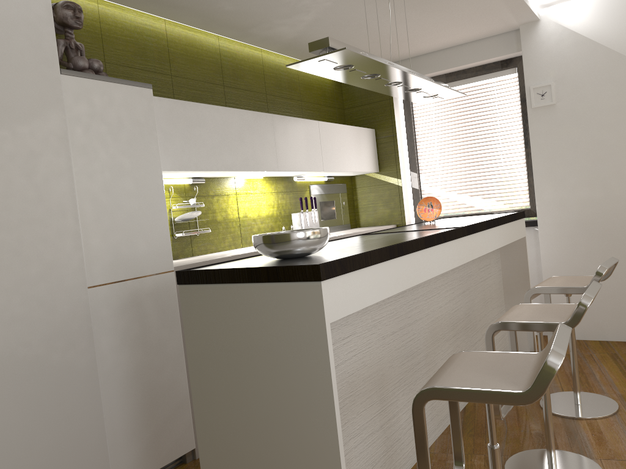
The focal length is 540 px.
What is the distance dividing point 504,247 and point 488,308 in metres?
0.59

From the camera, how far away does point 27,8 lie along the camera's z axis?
2.38 m

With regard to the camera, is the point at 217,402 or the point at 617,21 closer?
the point at 217,402

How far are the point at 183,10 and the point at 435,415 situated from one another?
9.46ft

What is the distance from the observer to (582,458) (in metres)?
2.55

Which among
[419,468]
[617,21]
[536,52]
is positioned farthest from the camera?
[536,52]

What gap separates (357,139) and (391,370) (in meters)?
3.02

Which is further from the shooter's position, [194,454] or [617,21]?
[617,21]

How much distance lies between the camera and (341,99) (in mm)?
5611

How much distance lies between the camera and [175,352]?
116 inches

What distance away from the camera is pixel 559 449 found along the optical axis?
268 centimetres

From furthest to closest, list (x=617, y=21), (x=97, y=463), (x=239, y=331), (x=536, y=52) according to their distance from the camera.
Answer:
(x=536, y=52) → (x=617, y=21) → (x=97, y=463) → (x=239, y=331)

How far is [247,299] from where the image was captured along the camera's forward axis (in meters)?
1.90

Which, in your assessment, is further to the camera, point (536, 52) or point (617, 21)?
point (536, 52)

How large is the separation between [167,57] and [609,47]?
3338 mm

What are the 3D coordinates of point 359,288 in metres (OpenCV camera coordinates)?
(0.17, 0.19, 1.93)

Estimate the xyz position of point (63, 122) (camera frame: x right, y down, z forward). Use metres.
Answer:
(-1.14, -0.51, 2.49)

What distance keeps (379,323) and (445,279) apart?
912 millimetres

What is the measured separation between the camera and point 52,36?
2.47m

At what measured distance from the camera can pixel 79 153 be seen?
254 centimetres

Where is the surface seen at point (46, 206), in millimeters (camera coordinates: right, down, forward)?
(-1174, -125, 2390)

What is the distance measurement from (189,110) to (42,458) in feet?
6.70

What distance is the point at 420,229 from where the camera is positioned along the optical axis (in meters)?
3.23
